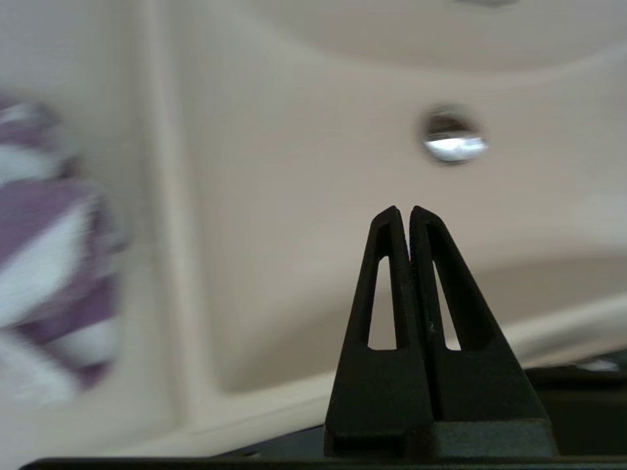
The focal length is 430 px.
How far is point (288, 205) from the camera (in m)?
0.37
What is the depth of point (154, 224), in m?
0.29
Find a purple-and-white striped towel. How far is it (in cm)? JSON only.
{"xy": [34, 237], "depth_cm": 20.1}
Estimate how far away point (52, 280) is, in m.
0.21
